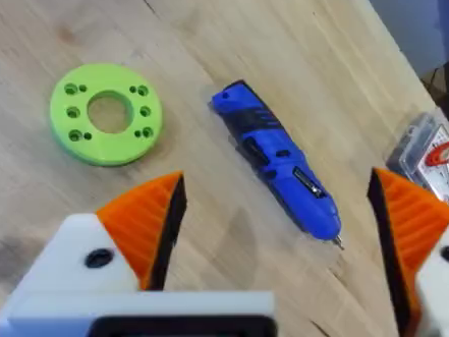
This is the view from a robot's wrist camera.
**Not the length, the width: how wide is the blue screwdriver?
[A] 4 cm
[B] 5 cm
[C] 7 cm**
B

